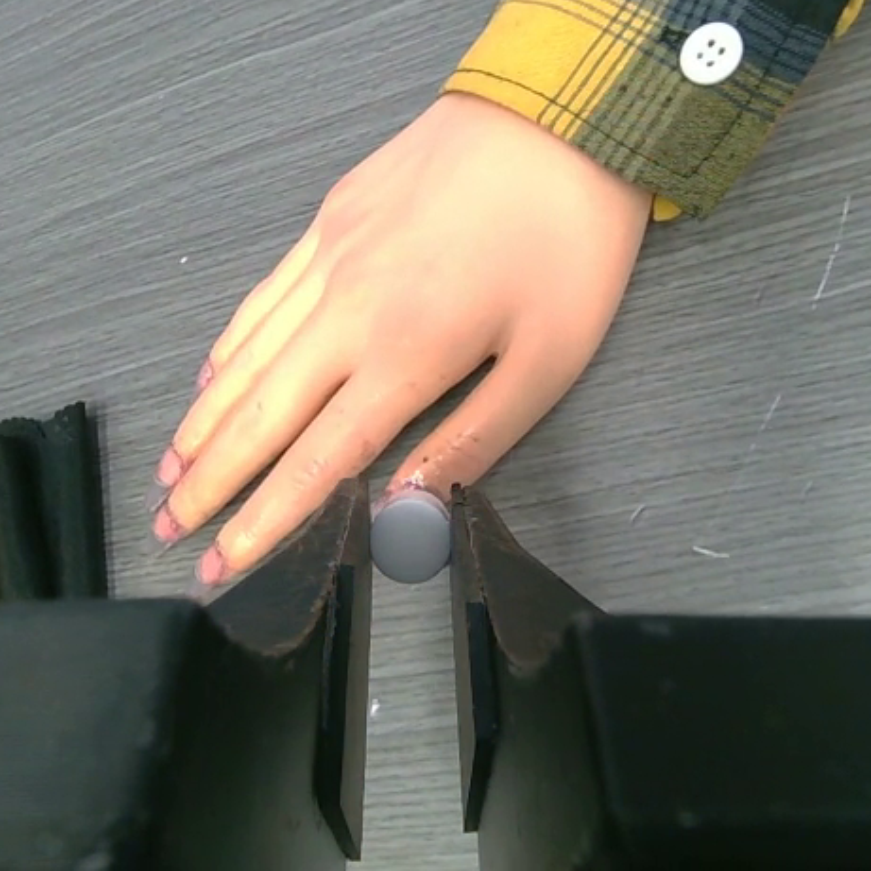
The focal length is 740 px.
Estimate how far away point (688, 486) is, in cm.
18.1
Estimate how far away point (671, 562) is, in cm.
17.9
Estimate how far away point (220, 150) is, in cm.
24.5
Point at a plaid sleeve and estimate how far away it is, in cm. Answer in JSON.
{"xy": [580, 44], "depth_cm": 16.6}
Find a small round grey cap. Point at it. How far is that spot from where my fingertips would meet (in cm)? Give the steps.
Where the fingertips would meet: pixel (415, 506), depth ≈ 14.9 cm
Small round grey cap: pixel (412, 531), depth ≈ 13.4 cm
Forward = object depth - fingertip depth = 13.4 - 14.9 = -1.5 cm
Right of the fingertips ≈ 0.0 cm
Down from the fingertips ≈ 0.3 cm
Distance = sqrt(forward^2 + right^2 + down^2) = sqrt((-1.5)^2 + 0.0^2 + 0.3^2) = 1.5 cm
